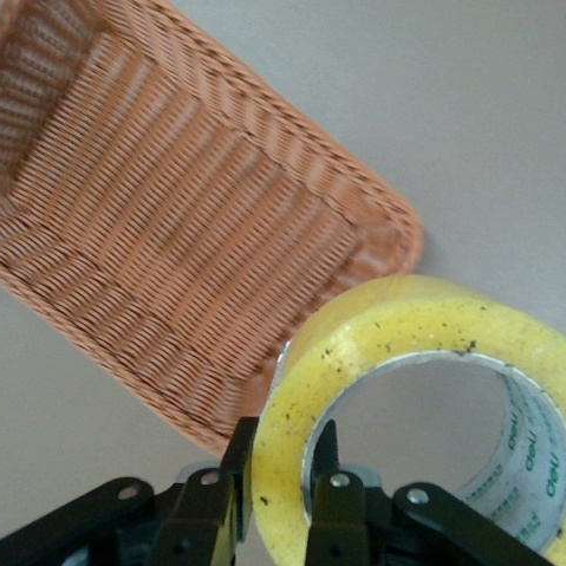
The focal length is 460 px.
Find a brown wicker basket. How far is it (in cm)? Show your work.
Pixel: (123, 174)
Edges: (52, 323), (255, 76)
Size in pixels = √((255 - 52)² + (323 - 76)²) = 320 px
Physical size ≈ 24.5 cm
Distance from the camera = focal length × physical size / size in pixels = 460 × 24.5 / 320 = 35.2 cm
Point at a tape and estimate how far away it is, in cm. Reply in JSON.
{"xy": [553, 485], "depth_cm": 13.8}
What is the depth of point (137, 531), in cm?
10.6
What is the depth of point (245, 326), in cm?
40.1
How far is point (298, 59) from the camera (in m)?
0.368
